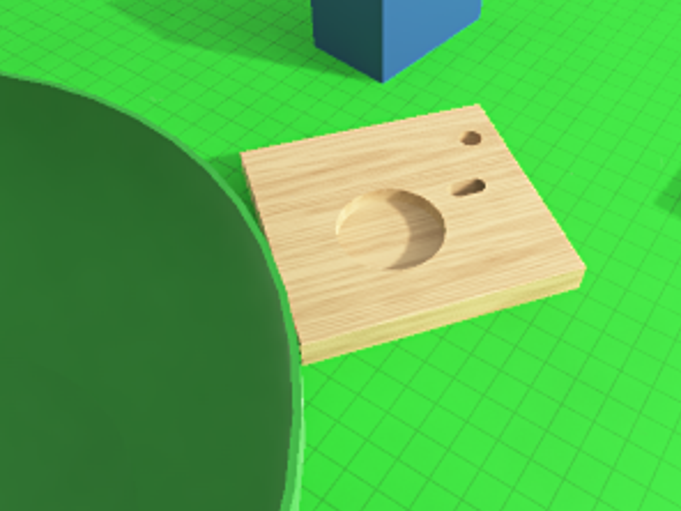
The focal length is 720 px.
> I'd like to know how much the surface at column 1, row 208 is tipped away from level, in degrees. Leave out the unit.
51
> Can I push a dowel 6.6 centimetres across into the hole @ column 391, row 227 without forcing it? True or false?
false
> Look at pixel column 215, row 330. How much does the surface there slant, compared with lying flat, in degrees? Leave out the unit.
51
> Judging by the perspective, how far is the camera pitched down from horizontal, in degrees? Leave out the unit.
50
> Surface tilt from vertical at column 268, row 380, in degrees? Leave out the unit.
25
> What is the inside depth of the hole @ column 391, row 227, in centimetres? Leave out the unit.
0.6
